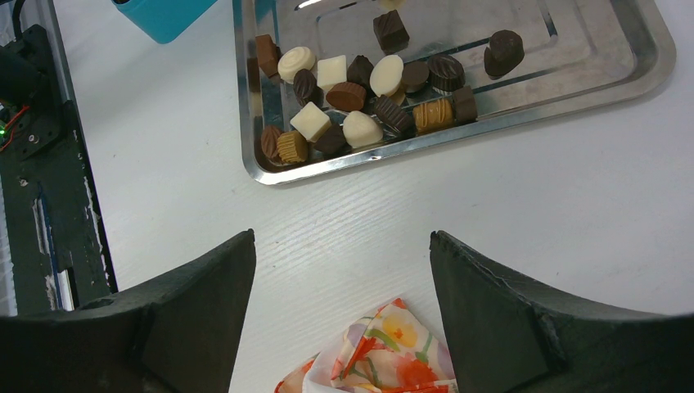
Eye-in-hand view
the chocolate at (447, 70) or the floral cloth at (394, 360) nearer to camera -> floral cloth
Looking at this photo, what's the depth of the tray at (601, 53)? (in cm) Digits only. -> 27.3
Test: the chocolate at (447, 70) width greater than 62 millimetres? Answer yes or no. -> no
